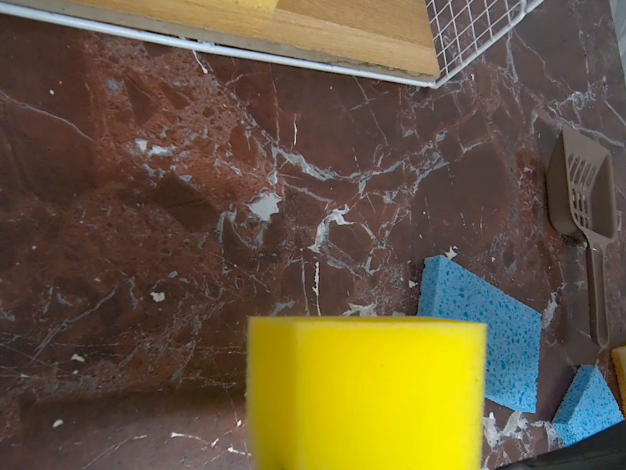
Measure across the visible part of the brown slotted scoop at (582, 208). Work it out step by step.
Actual size ≈ 19.4 cm
Endpoints: (575, 131), (594, 340)
Apparent size = √((594 - 575)² + (340 - 131)²) = 210 px
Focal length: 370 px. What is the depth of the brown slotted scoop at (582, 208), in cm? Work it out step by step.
Distance from the camera = focal length · actual size / apparent size = 370 · 19.4 / 210 = 34.2 cm
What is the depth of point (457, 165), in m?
0.313
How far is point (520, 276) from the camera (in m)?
0.334
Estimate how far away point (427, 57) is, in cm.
29.1
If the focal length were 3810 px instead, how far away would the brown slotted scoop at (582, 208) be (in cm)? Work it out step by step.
Distance from the camera = focal length · actual size / apparent size = 3810 · 19.4 / 210 = 352.0 cm
